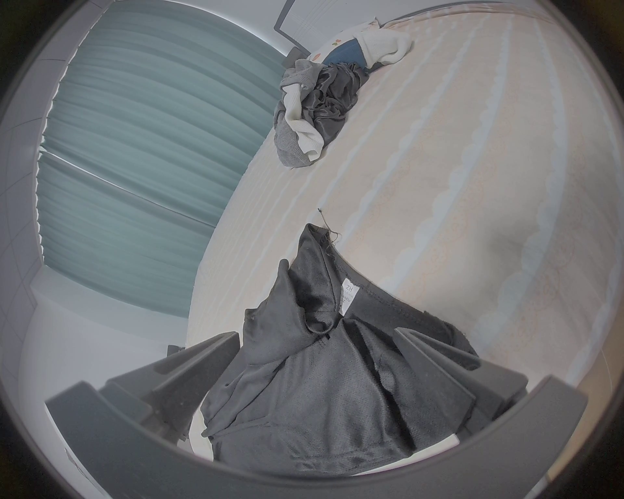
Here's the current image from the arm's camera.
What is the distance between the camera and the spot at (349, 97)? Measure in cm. 27.2 cm
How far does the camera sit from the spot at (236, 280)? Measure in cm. 40.5 cm
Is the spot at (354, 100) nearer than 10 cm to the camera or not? No
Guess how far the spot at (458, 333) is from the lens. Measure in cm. 7.6 cm
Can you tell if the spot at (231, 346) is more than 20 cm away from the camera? No
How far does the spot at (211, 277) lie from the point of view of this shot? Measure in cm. 68.7 cm
